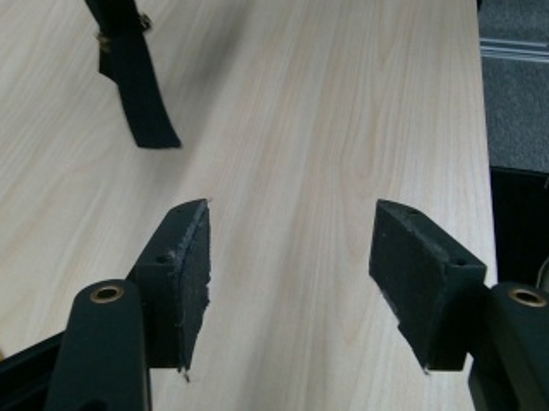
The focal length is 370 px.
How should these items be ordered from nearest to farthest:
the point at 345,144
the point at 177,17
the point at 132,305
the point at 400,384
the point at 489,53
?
1. the point at 132,305
2. the point at 400,384
3. the point at 345,144
4. the point at 177,17
5. the point at 489,53

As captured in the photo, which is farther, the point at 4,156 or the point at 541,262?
the point at 541,262

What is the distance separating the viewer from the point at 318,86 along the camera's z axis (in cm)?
26.4

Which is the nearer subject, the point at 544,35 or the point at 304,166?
the point at 304,166

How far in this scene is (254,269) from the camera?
19.9 centimetres

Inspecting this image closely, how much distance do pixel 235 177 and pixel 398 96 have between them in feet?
0.411

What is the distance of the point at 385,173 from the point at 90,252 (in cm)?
17.9

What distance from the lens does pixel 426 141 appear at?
0.236 metres

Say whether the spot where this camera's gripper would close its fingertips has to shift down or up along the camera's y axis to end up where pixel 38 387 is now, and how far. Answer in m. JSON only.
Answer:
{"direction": "down", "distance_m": 0.023}

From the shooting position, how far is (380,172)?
0.743ft

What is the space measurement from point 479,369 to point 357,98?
0.213 m

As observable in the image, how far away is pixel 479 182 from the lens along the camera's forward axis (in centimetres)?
22.0

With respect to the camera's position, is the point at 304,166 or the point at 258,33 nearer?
the point at 304,166

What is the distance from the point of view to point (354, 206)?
216 millimetres

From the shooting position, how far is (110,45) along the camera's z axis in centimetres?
17.4

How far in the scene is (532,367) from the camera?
0.179 ft

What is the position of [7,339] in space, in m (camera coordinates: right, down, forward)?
(-0.138, 0.070, 0.186)

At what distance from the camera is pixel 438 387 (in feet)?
0.552

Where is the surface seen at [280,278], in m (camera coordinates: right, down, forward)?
(0.003, 0.038, 0.196)

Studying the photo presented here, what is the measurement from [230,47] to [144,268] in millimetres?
260

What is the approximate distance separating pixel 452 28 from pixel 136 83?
243mm

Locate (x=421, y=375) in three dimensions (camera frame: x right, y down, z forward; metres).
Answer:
(0.066, 0.078, 0.171)

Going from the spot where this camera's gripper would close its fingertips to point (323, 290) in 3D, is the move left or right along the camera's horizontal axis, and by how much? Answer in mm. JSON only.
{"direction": "right", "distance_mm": 20}

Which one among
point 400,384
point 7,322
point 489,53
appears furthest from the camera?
point 489,53

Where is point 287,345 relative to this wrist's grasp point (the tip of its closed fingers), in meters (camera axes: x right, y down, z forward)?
(0.001, 0.060, 0.066)

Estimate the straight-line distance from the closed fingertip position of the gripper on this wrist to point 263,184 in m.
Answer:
0.114

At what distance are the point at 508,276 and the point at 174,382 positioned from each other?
1.005 ft
